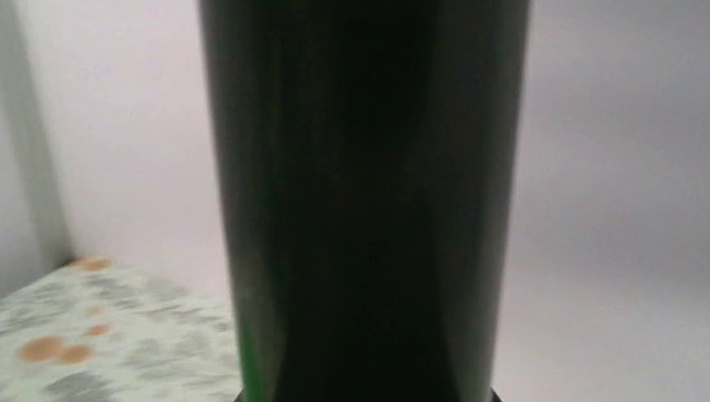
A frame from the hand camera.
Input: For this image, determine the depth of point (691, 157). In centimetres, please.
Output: Around 34.1 centimeters.
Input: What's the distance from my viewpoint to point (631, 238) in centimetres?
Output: Around 38.0 centimeters.
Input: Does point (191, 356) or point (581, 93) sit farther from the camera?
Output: Point (191, 356).
